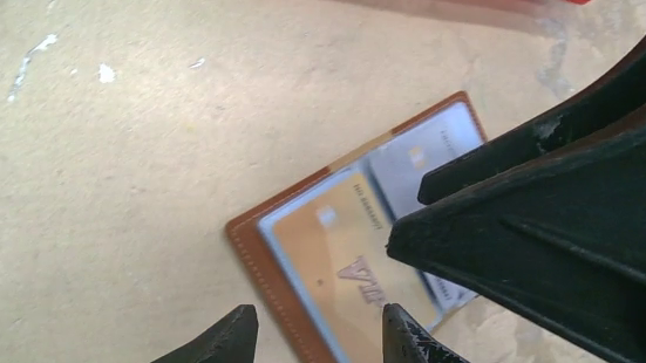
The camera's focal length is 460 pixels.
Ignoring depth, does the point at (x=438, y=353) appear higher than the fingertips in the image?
no

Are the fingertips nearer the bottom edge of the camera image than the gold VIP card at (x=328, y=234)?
yes

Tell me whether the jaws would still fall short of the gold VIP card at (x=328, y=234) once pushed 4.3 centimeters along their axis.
yes

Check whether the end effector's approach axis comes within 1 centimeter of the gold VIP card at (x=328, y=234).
no

